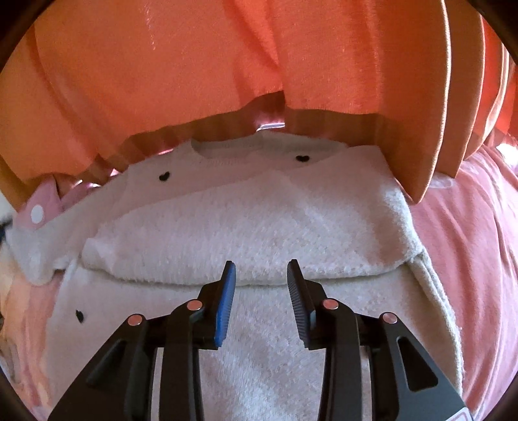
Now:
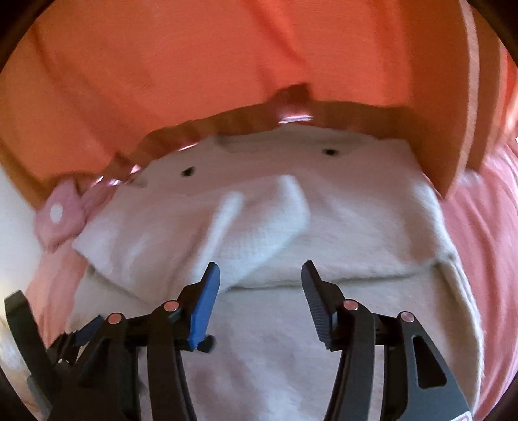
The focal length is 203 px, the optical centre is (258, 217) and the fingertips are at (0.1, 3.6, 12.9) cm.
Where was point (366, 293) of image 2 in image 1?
[336, 293]
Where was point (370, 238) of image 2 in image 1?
[339, 241]
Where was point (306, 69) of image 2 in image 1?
[283, 75]
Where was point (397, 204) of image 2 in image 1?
[367, 208]
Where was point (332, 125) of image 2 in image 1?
[305, 132]
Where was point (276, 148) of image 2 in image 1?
[250, 154]
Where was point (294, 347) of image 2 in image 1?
[265, 345]
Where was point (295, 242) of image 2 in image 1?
[265, 244]
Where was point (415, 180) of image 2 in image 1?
[387, 185]
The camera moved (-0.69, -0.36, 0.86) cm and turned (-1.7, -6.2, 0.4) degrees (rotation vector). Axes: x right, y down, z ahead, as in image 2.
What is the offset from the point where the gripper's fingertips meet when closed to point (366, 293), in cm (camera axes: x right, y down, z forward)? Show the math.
Match in image 1: (336, 293)
Lens distortion: too large to triangulate
Depth by eye ~ 15.7 cm
Right of the camera ~ 9.8 cm
Down from the camera ~ 6.9 cm
Offset = (right, down, depth) - fingertips = (9.8, 6.9, 15.7) - (0.1, 3.6, 12.9) = (9.7, 3.3, 2.8) cm
Between the fingers? no
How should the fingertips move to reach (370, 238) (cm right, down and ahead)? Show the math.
Match in image 1: (339, 241)
Lens distortion: too large to triangulate
Depth by eye ~ 18.6 cm
Right of the camera ~ 11.5 cm
Down from the camera ~ 2.2 cm
Offset = (right, down, depth) - fingertips = (11.5, 2.2, 18.6) - (0.1, 3.6, 12.9) = (11.4, -1.4, 5.7) cm
Between the fingers? no
